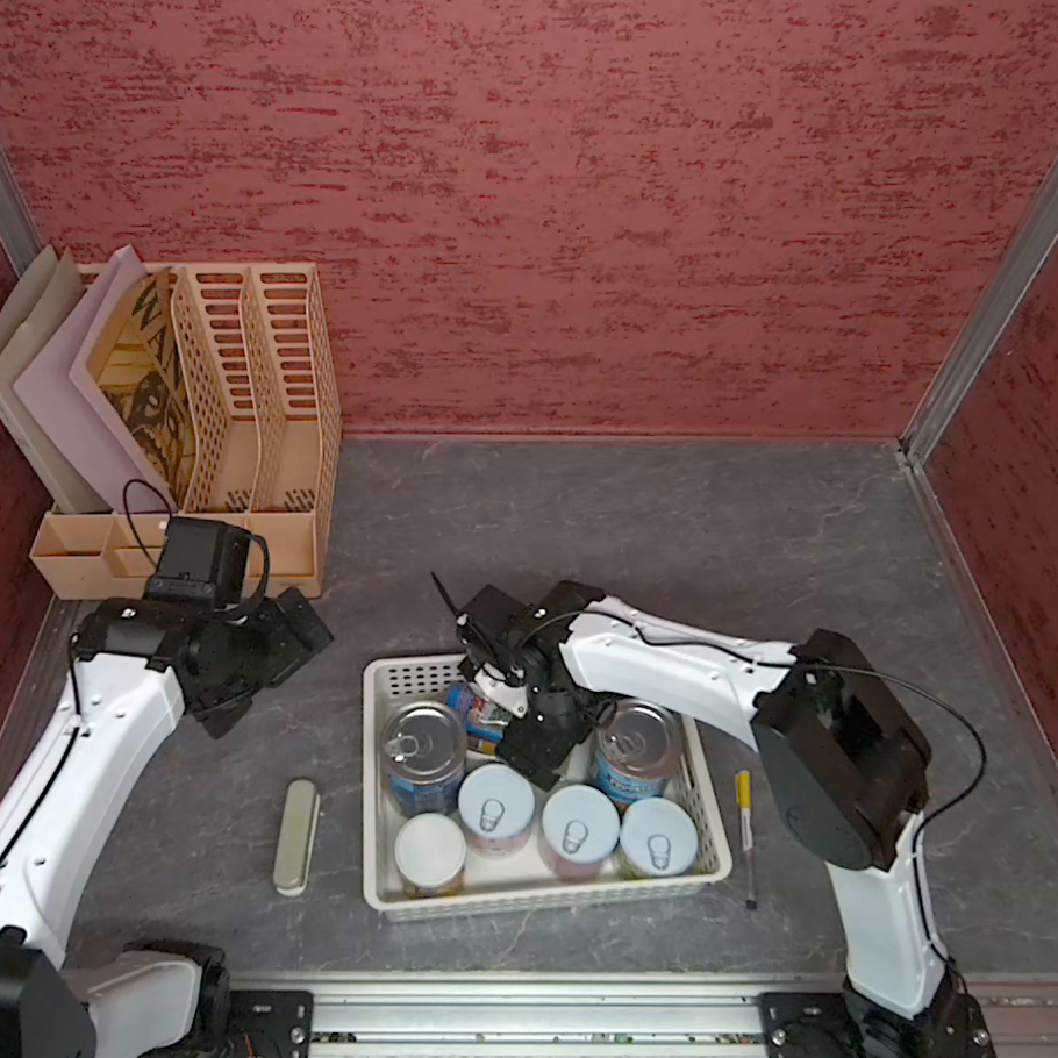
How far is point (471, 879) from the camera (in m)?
0.842
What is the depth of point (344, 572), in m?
1.085
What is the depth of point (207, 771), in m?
0.916
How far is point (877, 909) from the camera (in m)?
0.581
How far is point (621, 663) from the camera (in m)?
0.621
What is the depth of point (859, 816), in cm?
51.5
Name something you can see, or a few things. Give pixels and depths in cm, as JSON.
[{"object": "small pink can back", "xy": [579, 823], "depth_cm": 81.9}, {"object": "short yellow can white lid", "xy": [430, 852], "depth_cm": 79.0}, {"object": "small green can", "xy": [659, 841], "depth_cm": 81.1}, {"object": "beige oblong case", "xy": [298, 844], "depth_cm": 83.0}]
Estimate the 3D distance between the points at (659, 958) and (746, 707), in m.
0.399
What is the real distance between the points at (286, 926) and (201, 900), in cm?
9.1
